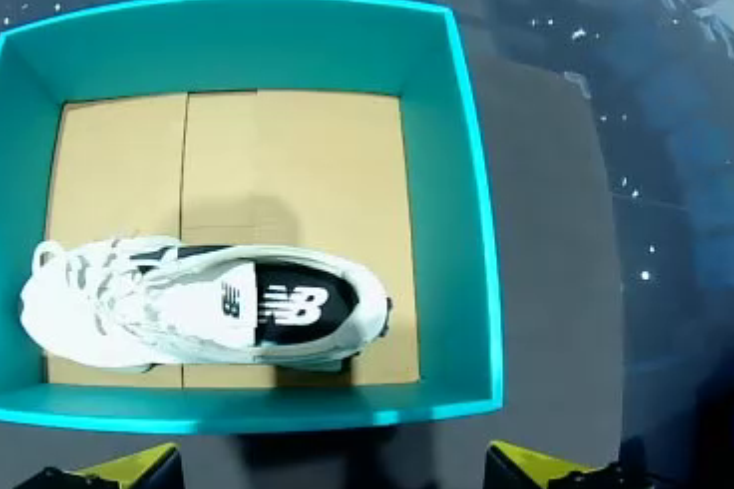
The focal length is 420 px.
If you covered the right half of this photo with your hand, would most of the white sneaker still be visible?
Yes
If every pixel's x is replaced by the image width minus x, which side of the insole does the white sneaker land on, left or right?
Right
